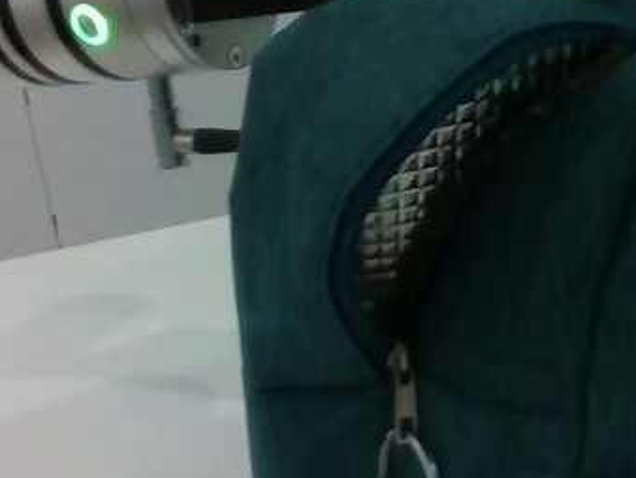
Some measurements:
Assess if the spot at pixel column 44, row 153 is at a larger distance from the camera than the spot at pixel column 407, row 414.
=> yes
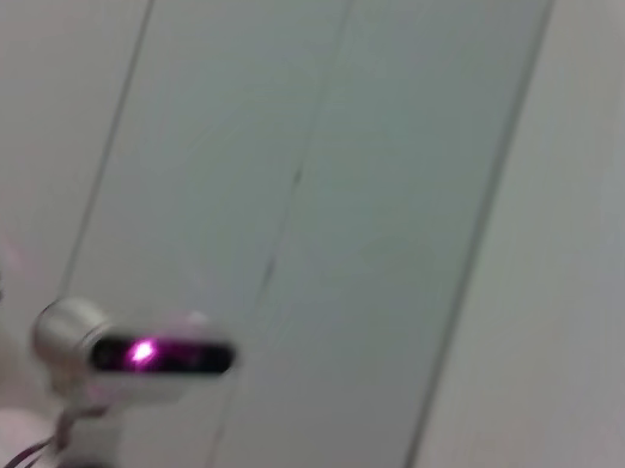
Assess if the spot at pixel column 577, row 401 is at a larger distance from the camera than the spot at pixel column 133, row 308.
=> no
